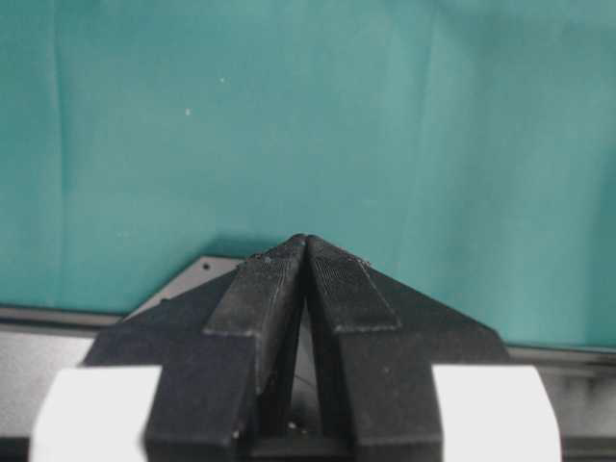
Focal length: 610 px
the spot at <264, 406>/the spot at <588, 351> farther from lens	The spot at <588, 351>.
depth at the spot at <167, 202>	14.2 in.
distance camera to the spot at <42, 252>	14.2 in.
